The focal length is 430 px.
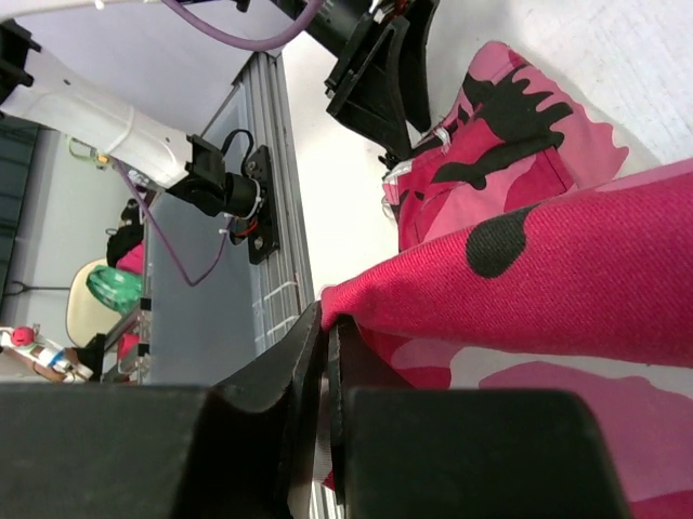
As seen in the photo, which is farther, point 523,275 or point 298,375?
point 523,275

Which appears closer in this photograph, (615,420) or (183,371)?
(615,420)

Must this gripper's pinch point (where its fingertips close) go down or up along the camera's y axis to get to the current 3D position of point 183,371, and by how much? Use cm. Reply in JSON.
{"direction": "down", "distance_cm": 17.9}

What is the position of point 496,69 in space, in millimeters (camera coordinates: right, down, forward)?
(127, -167, 357)

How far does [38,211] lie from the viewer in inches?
91.84

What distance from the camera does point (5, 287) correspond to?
2.086 meters

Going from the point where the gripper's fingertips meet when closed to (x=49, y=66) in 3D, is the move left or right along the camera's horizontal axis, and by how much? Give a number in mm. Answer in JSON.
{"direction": "left", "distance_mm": 296}

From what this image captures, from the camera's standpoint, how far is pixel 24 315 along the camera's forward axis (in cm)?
208.9

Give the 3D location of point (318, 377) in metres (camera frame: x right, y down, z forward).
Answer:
(-0.005, 0.022, 0.083)

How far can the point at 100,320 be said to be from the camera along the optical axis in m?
1.384

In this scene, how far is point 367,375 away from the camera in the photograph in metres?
0.083

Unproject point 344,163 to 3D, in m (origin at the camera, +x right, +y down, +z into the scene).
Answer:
(-0.003, -0.130, 0.540)

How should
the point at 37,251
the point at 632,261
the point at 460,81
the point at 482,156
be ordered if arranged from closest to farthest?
the point at 632,261, the point at 482,156, the point at 460,81, the point at 37,251

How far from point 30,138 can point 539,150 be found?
3.008 metres

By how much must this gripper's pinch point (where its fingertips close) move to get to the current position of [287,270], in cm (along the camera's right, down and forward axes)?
(-7.7, -1.0, 44.6)

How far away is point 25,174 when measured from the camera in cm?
236.2

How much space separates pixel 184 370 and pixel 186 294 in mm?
150

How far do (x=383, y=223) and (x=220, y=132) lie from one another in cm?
55.2

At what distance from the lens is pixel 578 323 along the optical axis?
11.3 centimetres

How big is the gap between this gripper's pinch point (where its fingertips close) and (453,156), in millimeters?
264

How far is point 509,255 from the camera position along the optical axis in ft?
0.373

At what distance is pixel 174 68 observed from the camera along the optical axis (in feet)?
2.585

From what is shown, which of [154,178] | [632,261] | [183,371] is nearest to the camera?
[632,261]

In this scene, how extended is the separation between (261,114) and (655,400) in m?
0.693

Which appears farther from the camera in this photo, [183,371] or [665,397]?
[183,371]

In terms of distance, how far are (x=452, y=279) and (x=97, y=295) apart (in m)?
1.434

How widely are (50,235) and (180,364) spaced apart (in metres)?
2.047
